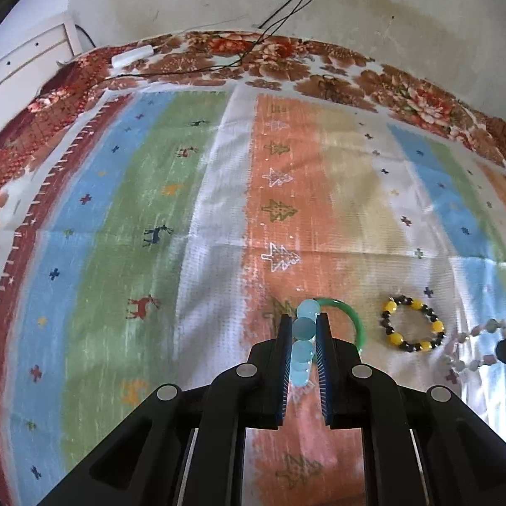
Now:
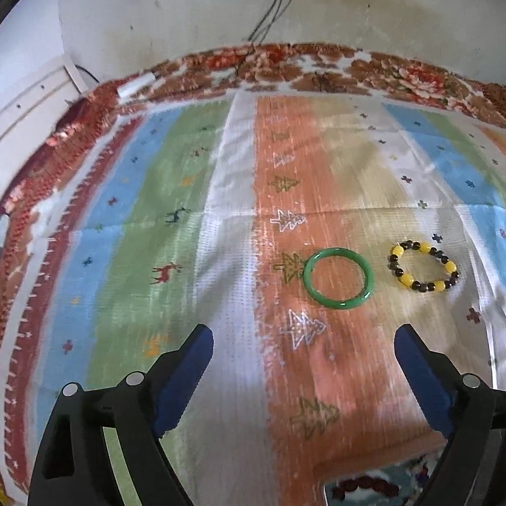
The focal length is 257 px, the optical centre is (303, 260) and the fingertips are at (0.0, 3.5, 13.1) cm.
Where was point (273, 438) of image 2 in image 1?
[259, 490]
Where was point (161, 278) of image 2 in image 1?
[138, 313]
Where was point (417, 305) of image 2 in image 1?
[402, 365]
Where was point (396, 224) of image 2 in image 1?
[392, 275]
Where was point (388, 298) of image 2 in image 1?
[376, 357]
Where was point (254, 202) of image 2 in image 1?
[245, 230]
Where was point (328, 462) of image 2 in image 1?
out of view
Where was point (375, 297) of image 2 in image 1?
[364, 356]
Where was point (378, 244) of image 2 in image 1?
[372, 297]
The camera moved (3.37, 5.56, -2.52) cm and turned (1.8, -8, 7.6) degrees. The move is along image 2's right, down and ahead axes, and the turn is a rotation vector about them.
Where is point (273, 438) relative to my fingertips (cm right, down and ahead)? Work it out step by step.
Same point in image 1: (259, 490)
Lens distortion: too large to triangulate
Depth by eye: about 16.8 cm
Right of the camera: about -2.4 cm
Down from the camera: about 14.2 cm
Offset = (right, down, depth) - fingertips = (-2.4, 14.2, 16.8) - (0.0, 3.5, 13.1) = (-2.4, 10.7, 3.7) cm
Between the fingers? no
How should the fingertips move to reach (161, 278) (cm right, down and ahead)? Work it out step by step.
Same point in image 1: (138, 313)
Lens distortion: too large to triangulate
Depth by eye: about 24.5 cm
Right of the camera: about -15.1 cm
Down from the camera: about 1.9 cm
Offset = (right, down, depth) - fingertips = (-15.1, 1.9, 24.5) - (0.0, 3.5, 13.1) = (-15.1, -1.6, 11.4) cm
Between the fingers? no
